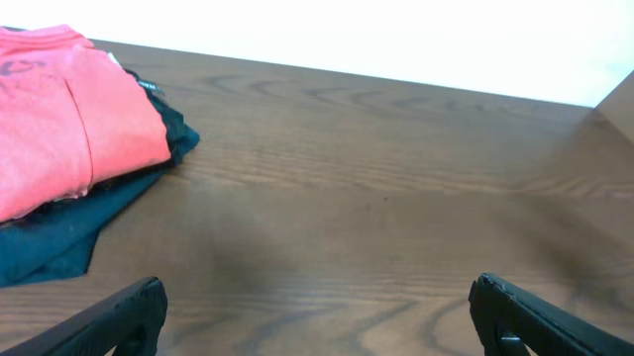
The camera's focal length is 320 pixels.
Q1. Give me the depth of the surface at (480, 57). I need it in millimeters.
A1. 750 millimeters

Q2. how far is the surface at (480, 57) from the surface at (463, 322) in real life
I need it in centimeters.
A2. 61.5 centimeters

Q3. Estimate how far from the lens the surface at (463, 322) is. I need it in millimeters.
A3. 401 millimeters

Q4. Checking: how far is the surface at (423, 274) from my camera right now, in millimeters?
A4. 433 millimeters

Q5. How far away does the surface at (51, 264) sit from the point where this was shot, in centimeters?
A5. 31.8 centimeters

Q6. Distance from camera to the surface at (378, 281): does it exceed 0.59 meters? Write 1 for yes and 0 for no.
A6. 0

